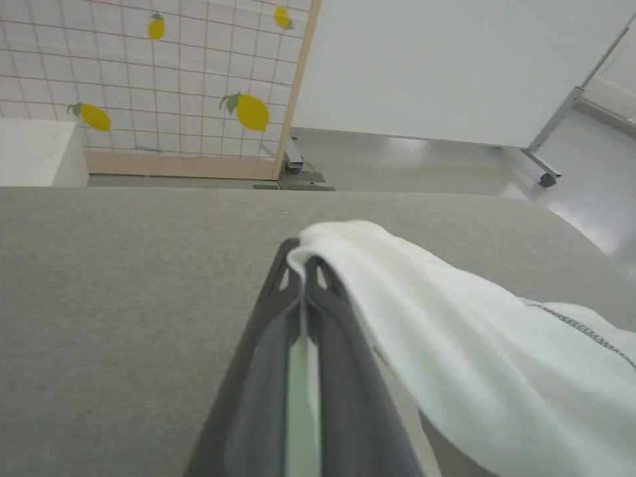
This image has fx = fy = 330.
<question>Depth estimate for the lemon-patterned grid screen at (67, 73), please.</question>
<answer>0.568 m.</answer>
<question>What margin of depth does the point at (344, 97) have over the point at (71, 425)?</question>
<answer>0.847 m.</answer>
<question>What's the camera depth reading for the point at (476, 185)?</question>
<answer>1.263 m.</answer>
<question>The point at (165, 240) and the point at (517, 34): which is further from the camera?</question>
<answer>The point at (517, 34).</answer>
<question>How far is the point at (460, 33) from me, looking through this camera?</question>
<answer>0.942 m.</answer>
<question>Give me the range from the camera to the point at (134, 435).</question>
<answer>0.149 m.</answer>
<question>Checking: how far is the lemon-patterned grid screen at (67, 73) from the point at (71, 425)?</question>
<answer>0.695 m.</answer>
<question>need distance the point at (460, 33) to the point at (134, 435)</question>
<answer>1.162 m.</answer>
